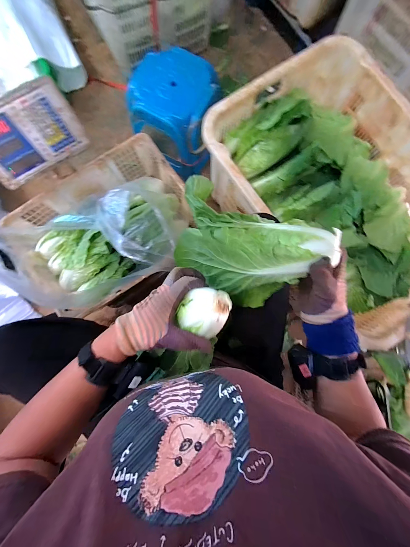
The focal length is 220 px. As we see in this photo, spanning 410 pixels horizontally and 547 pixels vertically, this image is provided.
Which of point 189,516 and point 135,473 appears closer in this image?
point 189,516

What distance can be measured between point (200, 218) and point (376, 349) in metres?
0.473

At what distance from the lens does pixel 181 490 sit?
0.168 m

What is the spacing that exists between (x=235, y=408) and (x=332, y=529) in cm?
9.8

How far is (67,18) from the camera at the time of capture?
3.009ft

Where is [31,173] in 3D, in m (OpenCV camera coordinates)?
(-0.441, -0.254, 0.551)

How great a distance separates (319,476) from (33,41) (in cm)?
130.8

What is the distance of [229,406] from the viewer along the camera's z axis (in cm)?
22.1

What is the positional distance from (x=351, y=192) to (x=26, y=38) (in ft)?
3.807

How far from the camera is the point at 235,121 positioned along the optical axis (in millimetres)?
578

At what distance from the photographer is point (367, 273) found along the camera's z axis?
1.872ft

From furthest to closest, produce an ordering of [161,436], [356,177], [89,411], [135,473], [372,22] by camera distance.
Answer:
[372,22], [356,177], [89,411], [161,436], [135,473]

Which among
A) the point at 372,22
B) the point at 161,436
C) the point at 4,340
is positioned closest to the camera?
the point at 161,436

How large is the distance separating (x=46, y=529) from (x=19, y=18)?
4.325 feet

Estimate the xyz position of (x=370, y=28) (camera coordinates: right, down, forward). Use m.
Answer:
(0.487, -0.722, 0.638)

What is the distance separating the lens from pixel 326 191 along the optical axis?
0.537 m

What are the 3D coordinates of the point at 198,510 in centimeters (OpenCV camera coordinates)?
(-0.5, 17.4, 15.9)

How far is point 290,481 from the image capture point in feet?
0.552

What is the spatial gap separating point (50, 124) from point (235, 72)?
0.812 meters

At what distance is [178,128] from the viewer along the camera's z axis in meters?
0.666

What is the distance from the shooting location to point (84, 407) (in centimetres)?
29.6

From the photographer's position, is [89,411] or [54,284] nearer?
[89,411]

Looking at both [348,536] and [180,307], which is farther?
[180,307]
